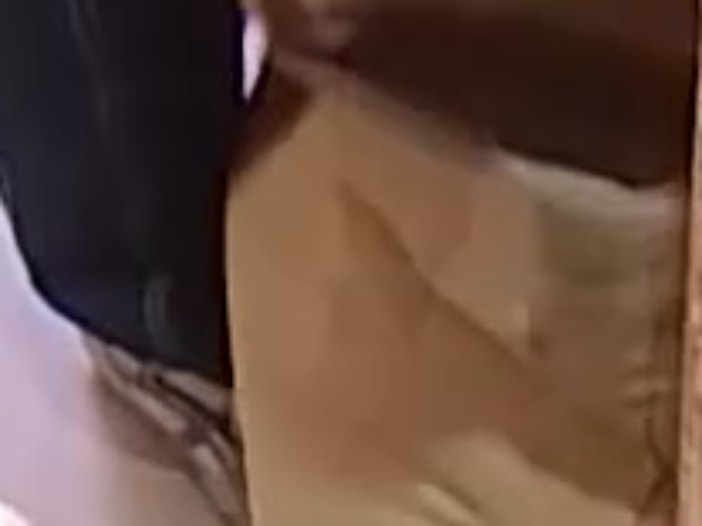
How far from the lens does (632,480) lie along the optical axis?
0.856 meters

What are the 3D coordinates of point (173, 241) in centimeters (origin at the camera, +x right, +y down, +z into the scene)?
(-7.5, -0.9, 99.4)

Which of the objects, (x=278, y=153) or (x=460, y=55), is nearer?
(x=460, y=55)

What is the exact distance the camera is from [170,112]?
0.946 metres

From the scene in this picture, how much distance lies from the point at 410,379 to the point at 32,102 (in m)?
0.202

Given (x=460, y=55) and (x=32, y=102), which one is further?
(x=32, y=102)

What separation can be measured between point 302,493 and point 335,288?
0.096 m

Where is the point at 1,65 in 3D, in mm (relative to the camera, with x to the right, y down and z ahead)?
(-143, -81, 969)

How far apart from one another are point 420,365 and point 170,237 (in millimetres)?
150

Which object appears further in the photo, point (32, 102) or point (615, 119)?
point (32, 102)

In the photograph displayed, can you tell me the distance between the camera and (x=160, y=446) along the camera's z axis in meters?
1.085

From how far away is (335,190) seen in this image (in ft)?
2.956

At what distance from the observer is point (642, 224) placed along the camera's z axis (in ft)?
2.514

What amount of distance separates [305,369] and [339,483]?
0.049 meters

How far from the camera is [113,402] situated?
110.0 cm

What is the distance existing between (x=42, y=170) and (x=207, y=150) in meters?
0.085

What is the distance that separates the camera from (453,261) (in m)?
0.834

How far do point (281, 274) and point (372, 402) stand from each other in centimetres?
6.7

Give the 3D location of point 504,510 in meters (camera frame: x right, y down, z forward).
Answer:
(0.060, 0.097, 0.899)

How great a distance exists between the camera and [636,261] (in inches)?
30.24

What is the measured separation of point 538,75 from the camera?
790mm
